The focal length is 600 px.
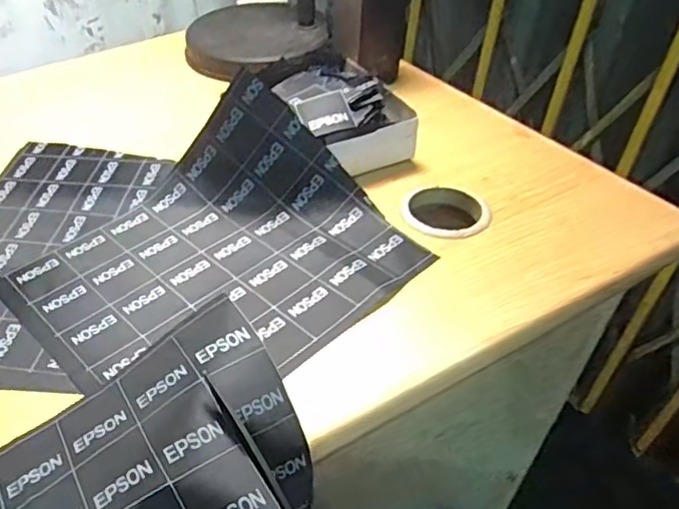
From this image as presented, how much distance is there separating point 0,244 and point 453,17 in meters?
0.823

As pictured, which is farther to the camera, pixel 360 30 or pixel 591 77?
pixel 591 77

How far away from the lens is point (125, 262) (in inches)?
16.80

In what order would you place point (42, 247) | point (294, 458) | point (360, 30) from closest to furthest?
point (294, 458) → point (42, 247) → point (360, 30)

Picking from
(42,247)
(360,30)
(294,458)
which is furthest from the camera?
(360,30)

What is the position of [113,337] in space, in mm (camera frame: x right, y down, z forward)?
(-148, 54, 373)

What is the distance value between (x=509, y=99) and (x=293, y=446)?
847 millimetres

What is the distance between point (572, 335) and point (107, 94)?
51.6 centimetres

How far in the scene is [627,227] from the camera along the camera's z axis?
484 millimetres

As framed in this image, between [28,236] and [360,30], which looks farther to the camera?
[360,30]

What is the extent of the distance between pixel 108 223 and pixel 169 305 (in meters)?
0.110

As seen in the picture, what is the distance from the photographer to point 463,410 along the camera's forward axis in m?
0.499

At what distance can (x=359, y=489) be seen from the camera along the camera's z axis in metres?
0.463

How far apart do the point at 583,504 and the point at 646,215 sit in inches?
29.39

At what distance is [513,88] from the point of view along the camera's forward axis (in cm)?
102.9

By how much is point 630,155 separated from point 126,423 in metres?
0.827

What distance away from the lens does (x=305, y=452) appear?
0.326 meters

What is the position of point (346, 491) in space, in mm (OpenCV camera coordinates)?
(4, 182, 453)

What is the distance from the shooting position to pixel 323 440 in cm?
34.0

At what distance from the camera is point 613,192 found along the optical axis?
51.5cm

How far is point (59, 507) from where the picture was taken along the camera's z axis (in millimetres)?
270

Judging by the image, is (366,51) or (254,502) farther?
(366,51)

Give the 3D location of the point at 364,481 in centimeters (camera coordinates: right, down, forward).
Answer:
(1.8, 17.7, 46.3)
